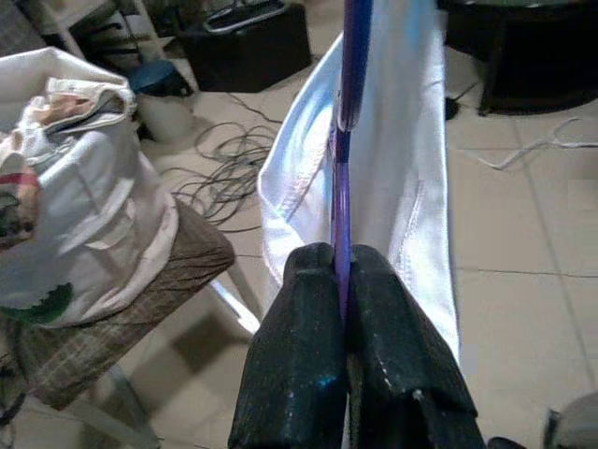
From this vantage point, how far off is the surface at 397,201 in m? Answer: Around 0.150m.
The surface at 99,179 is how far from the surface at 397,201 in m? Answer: Around 0.515m.
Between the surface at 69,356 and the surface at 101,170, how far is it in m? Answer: Around 0.313m.
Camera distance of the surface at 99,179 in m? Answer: Around 0.541m.
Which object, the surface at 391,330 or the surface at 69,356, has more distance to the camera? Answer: The surface at 69,356.
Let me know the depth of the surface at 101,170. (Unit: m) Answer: Around 0.542m.
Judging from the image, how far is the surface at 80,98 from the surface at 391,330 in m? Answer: Around 0.635m.
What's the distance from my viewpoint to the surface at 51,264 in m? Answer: Around 0.532m.
